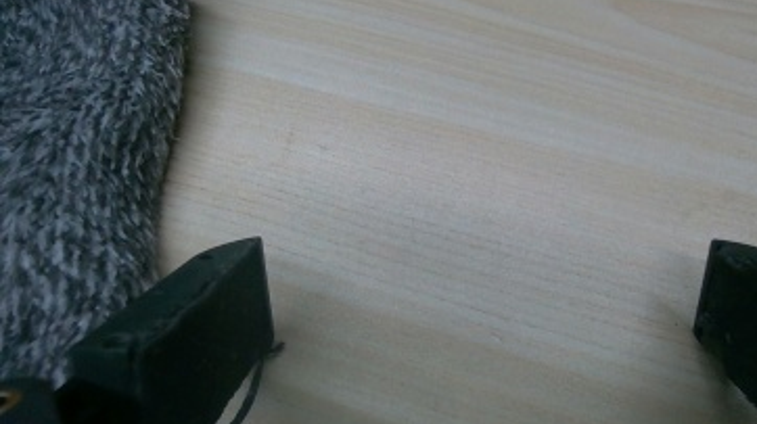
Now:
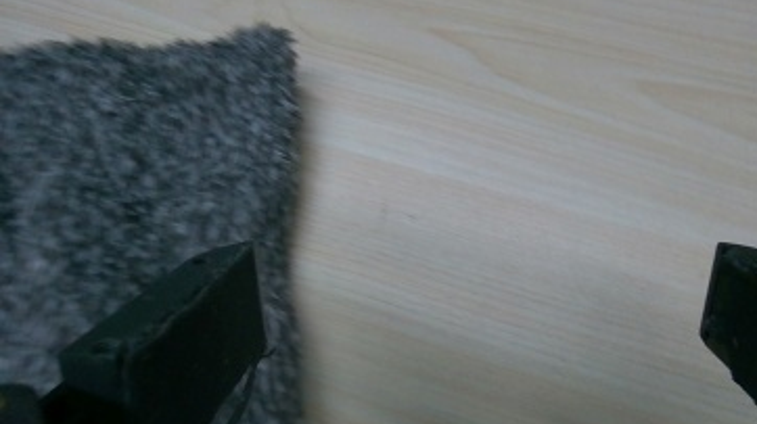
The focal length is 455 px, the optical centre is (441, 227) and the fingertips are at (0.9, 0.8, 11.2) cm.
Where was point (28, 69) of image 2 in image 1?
out of view
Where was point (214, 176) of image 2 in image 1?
[61, 90]
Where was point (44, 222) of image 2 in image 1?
out of view
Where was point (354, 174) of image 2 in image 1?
[257, 100]
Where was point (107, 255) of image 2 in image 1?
out of view
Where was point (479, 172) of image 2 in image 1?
[412, 96]
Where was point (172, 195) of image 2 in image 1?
[3, 113]
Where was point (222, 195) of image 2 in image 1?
[65, 110]
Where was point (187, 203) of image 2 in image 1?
[17, 122]
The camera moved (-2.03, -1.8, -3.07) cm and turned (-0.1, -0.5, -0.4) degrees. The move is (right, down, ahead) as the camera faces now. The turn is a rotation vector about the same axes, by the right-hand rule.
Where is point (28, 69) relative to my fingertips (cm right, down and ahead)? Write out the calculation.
Same point in image 1: out of view, so can't triangulate
Depth ≈ 15.0 cm
Right of the camera = (x - centre x) · depth / focal length = (28 - 441) · 15.0 / 455 = -13.6 cm
Down from the camera = (y - centre y) · depth / focal length = (69 - 227) · 15.0 / 455 = -5.2 cm
From the fingertips = (right, down, depth) - fingertips = (-13.6, -5.2, 15.0) - (0.9, 0.8, 11.2) = (-14.5, -6.0, 3.8) cm
Would the fingertips close on that exact spot? no
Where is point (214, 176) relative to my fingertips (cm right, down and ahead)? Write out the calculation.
Same point in image 1: (61, 90)
Lens distortion: small
With the camera's turn undone = (61, 90) rotated by (0.1, 0.5, 0.4) degrees = (68, 88)
Disparity in x = 68 - 214 = -146 px
Pixels from centre = 68 - 441 = -373 px
Depth = (focal length · move right - pixels from centre · move ahead) / disparity = (455 · (-2.03) - (-373) · (-3.07)) / (-146) = (-923.65 - 1145.11) / (-146) = -2068.76 / (-146) = 14.2 cm
Right of the camera = (x - centre x) · depth / focal length = (214 - 441) · 14.2 / 455 = -7.1 cm
Down from the camera = (y - centre y) · depth / focal length = (176 - 227) · 14.2 / 455 = -1.6 cm
From the fingertips = (right, down, depth) - fingertips = (-7.1, -1.6, 14.2) - (0.9, 0.8, 11.2) = (-8.0, -2.4, 3.0) cm
Would the fingertips close on that exact spot? no
